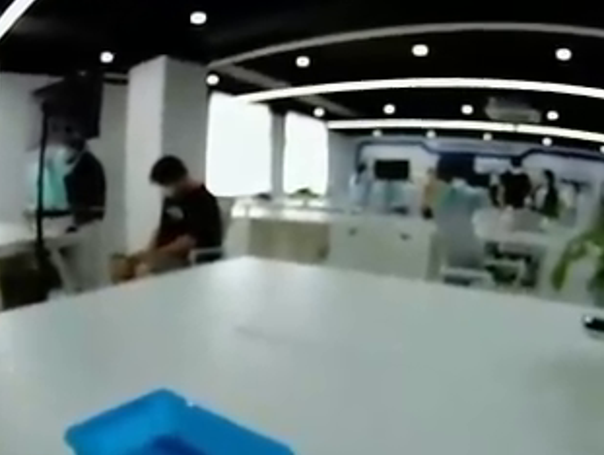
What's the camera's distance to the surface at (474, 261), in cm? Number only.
205
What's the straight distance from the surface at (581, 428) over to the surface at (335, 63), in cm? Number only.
484
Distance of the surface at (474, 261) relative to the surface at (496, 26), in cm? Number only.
238
